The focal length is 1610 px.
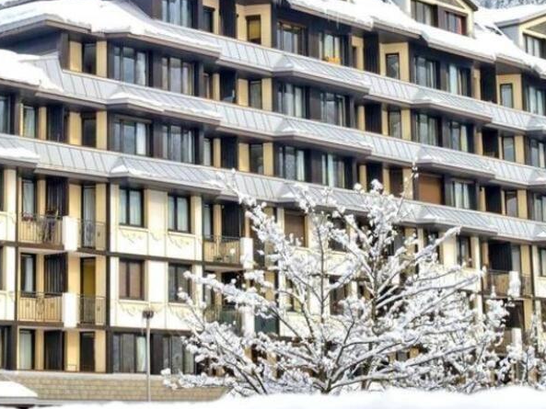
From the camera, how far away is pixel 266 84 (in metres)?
55.9

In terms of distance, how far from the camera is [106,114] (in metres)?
49.8

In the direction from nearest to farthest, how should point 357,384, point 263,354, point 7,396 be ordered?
point 357,384, point 7,396, point 263,354

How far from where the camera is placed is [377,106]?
61057 millimetres

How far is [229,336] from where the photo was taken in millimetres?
27537

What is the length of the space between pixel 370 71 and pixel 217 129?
10337mm

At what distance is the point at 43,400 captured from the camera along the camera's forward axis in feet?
149

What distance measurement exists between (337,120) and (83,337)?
14.8 metres

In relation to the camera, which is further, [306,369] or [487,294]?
[487,294]

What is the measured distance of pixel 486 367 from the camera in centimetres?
3875

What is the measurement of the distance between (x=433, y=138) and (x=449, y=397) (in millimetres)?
61900

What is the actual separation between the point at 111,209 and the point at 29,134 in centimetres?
350

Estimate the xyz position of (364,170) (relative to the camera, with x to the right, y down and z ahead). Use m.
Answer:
(3.35, -1.26, 59.59)

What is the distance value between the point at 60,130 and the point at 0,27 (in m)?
4.31

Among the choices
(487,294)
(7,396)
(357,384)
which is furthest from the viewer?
(487,294)

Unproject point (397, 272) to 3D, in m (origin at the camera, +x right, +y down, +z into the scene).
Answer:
(2.26, 1.24, 29.70)

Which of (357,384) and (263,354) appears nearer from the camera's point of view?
(357,384)

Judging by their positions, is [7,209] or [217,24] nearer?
[7,209]

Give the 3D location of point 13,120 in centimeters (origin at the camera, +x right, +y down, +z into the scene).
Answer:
(-764, -246, 4719)

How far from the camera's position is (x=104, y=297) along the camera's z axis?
159ft

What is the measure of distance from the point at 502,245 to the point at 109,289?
21.6 metres

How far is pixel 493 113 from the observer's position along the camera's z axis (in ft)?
215

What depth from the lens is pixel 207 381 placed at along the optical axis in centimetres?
2739
